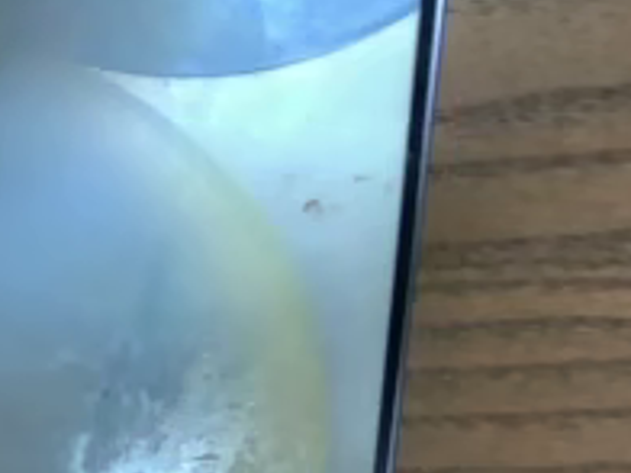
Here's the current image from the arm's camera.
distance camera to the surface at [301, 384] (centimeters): 11.8
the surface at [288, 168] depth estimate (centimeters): 10.9
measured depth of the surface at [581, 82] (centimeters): 12.5
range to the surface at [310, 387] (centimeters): 11.9
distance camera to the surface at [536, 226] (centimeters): 13.0
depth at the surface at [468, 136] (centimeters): 12.4
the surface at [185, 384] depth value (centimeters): 11.5
